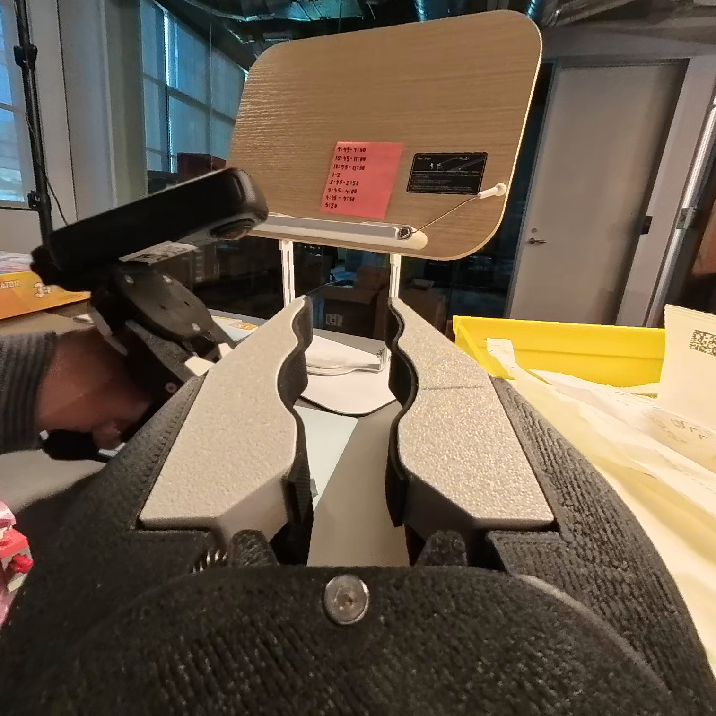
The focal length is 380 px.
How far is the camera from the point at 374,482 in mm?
268

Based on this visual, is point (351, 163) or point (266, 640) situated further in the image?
point (351, 163)

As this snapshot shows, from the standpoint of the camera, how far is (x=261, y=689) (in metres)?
0.045

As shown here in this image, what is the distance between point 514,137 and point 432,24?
154 millimetres

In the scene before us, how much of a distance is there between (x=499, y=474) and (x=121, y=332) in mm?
178

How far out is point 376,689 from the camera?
4.5 centimetres

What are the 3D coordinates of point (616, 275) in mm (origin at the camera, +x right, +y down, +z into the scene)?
(2403, -787, 3556)

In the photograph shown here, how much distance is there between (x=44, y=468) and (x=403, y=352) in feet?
0.867

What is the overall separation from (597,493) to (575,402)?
0.507ft

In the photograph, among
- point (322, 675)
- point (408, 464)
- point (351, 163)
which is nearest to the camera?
point (322, 675)

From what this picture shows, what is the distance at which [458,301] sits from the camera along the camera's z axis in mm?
4039

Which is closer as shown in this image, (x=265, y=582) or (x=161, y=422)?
(x=265, y=582)

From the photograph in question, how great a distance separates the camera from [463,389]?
92 mm

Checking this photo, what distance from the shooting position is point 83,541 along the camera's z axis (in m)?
0.062

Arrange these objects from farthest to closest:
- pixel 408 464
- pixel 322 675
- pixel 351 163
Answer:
pixel 351 163 > pixel 408 464 > pixel 322 675

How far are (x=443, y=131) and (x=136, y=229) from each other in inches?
11.78

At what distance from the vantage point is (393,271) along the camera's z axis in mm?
403

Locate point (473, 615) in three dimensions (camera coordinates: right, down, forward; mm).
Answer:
(15, 32, 51)

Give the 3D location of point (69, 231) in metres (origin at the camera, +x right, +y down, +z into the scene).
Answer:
(-0.148, -0.065, 0.188)

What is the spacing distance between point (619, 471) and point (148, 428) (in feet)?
0.591

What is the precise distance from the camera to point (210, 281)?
4.159 metres

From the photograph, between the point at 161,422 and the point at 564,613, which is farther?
the point at 161,422

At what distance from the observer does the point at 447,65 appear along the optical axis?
35.5 centimetres
